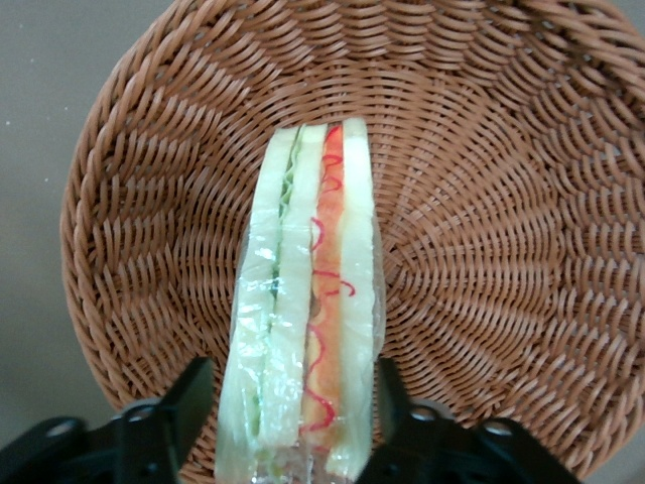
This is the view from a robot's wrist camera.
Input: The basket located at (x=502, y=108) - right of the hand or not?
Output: Yes
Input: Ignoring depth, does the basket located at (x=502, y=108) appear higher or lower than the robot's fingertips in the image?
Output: Higher
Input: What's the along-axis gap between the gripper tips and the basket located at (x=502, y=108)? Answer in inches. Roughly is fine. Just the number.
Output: 2
